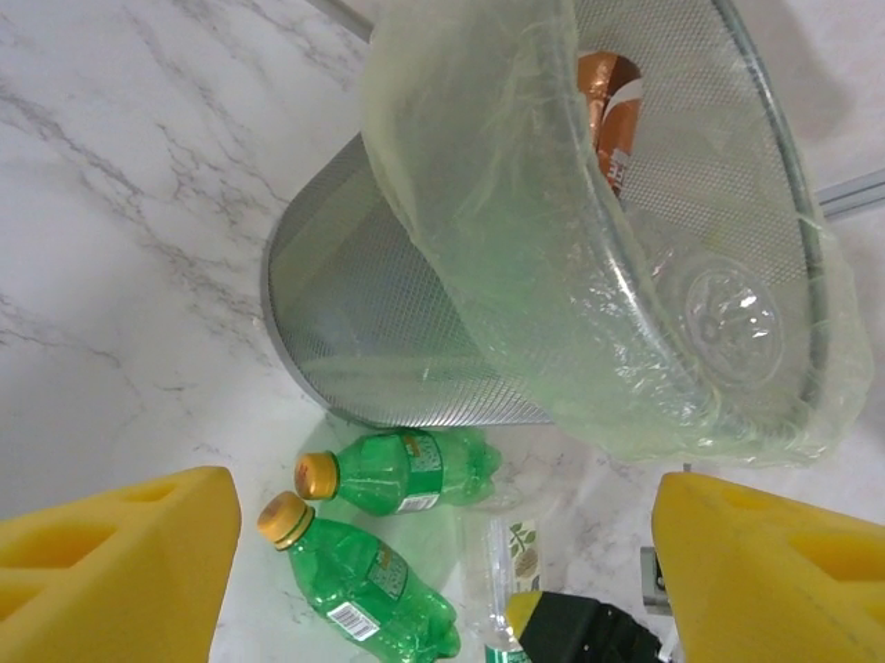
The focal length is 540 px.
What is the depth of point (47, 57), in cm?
33.0
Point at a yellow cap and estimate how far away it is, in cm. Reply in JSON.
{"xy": [284, 521], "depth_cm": 32.2}
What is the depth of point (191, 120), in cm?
38.2
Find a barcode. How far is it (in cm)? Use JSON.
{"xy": [361, 627], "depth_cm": 33.1}
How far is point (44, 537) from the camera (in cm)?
7.0
